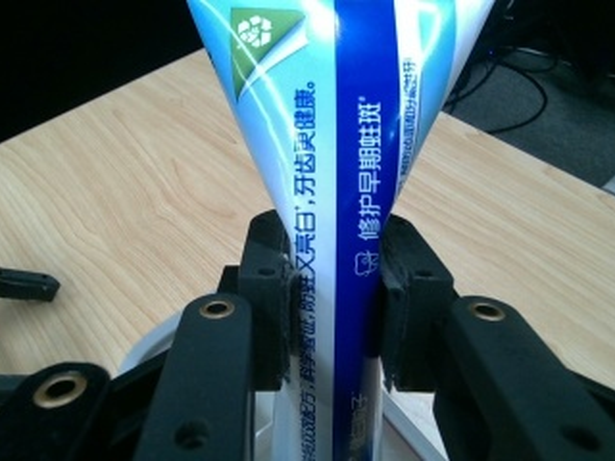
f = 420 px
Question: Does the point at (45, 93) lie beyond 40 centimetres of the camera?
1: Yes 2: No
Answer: 1

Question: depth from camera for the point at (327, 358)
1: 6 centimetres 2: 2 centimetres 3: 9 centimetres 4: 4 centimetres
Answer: 3

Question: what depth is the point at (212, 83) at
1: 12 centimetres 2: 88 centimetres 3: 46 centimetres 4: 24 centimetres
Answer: 3

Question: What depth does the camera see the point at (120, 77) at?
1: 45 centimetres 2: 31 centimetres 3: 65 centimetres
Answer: 3

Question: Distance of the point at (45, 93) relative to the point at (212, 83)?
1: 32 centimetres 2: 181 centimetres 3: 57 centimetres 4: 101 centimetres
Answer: 1

